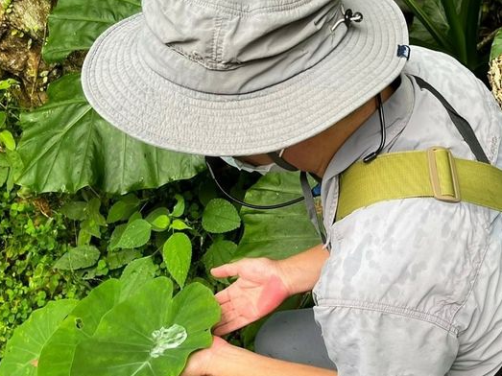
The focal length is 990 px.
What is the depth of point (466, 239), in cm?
122.7
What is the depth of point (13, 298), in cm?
214.0
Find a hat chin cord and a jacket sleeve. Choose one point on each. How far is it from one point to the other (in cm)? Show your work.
Hat chin cord: pixel (291, 167), depth ≈ 133.0 cm
Jacket sleeve: pixel (387, 371), depth ≈ 125.1 cm
Difference in the image plane ≈ 29.4 cm
Depth difference = 133.0 − 125.1 = 7.9 cm
Total distance = √(difference in the image plane² + depth difference²) = √(29.4² + 7.9²) = 30.4 cm
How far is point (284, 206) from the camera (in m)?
1.926
